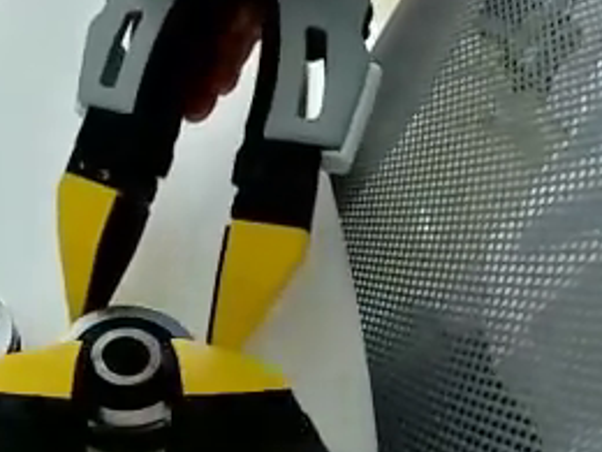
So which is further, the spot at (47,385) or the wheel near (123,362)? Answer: wheel near (123,362)
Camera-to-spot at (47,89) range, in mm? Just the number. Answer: 264
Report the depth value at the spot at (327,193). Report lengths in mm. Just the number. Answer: 234
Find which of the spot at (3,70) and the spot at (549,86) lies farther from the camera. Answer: spot at (3,70)
